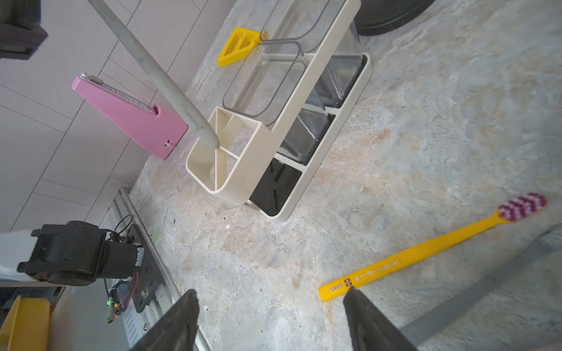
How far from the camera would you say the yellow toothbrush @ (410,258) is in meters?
Approx. 0.170m
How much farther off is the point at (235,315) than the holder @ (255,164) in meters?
Approx. 0.079m
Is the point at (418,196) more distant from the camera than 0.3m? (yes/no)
No
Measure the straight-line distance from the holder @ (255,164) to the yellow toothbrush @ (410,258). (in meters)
Approx. 0.156m
